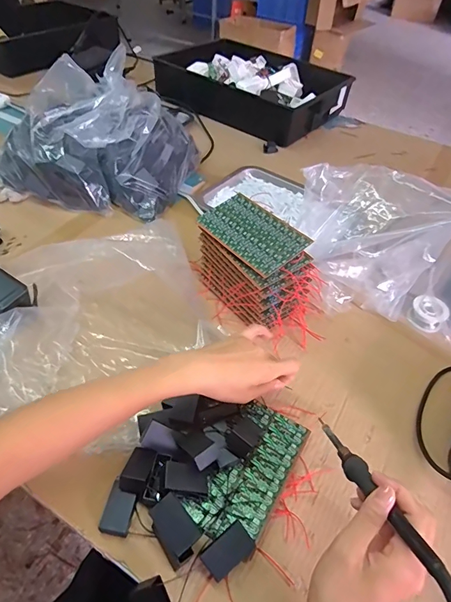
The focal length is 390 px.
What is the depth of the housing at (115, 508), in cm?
41.2
